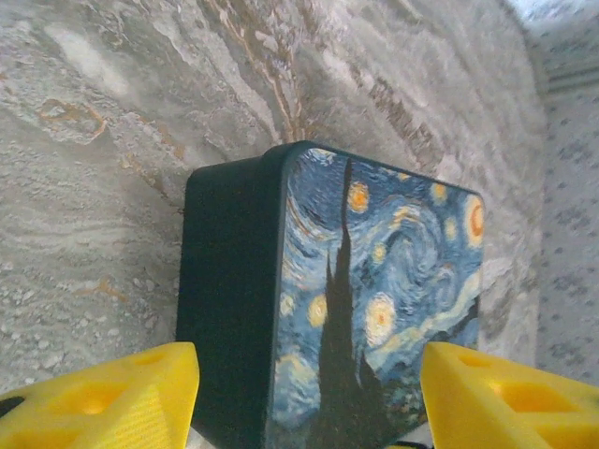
Is pixel (450, 317) further away from the camera than the painted box at pixel (374, 281)? yep
Compare pixel (171, 132) with pixel (275, 429): which one is closer to the camera? pixel (275, 429)
Looking at this photo, what's the depth of pixel (448, 286)? 20.6 cm
Estimate the distance between the camera and pixel (357, 309). 14.9 cm
Depth estimate for pixel (564, 288), please. 63.0 cm
